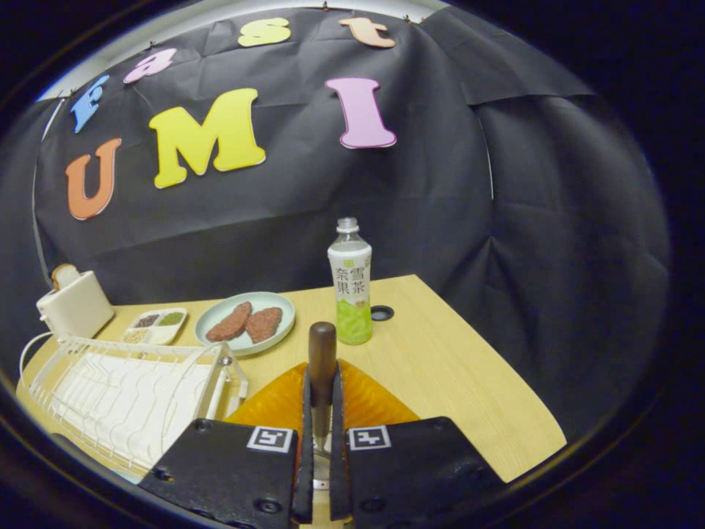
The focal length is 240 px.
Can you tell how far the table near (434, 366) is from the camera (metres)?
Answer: 0.292
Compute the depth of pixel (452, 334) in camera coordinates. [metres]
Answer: 0.360
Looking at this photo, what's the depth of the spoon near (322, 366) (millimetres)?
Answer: 106
